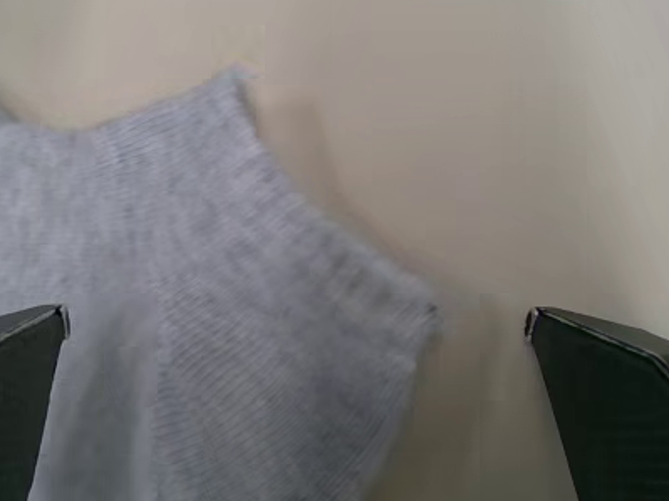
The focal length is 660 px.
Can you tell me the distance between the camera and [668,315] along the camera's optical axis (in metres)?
0.098

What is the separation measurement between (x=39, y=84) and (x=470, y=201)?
4.36 inches

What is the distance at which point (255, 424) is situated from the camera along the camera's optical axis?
0.099 m

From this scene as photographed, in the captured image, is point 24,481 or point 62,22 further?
point 62,22

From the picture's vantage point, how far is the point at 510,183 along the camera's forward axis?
0.110 m

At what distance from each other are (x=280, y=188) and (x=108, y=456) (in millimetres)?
54

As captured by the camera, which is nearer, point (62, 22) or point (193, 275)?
point (193, 275)

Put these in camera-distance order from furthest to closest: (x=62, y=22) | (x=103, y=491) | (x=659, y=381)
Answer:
(x=62, y=22) > (x=103, y=491) > (x=659, y=381)

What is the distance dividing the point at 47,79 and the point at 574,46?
0.386 feet

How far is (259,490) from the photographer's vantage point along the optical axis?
0.097 meters

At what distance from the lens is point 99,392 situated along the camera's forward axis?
4.33 inches

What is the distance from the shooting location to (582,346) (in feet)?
0.299

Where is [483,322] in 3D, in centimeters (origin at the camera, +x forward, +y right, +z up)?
(10.3, 2.3, -1.1)

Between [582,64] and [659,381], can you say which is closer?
[659,381]

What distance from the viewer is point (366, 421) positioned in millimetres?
99

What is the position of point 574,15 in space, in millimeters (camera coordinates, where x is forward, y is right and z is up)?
(118, 41, 40)

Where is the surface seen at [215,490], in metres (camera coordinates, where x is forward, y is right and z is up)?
(0.098, -0.018, -0.036)

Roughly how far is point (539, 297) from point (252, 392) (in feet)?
0.151

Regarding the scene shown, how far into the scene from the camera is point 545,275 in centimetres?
10.4

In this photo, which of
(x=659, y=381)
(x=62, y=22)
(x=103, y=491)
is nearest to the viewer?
(x=659, y=381)

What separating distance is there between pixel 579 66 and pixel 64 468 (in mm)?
110

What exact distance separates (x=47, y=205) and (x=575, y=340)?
3.89 inches

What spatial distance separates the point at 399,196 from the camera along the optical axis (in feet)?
0.363
